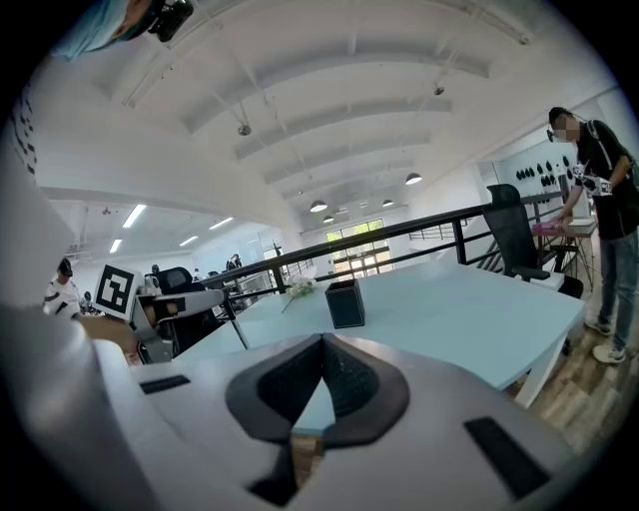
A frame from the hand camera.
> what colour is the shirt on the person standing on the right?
black
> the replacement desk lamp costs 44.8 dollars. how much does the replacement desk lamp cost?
it costs 44.8 dollars.
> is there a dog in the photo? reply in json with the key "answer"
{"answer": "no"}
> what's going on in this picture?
a fisheye view from a gripper shows a pale table with a dark box and a small flower on it, in a big bright room with a few people around.
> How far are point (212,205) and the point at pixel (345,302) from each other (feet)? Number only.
11.6
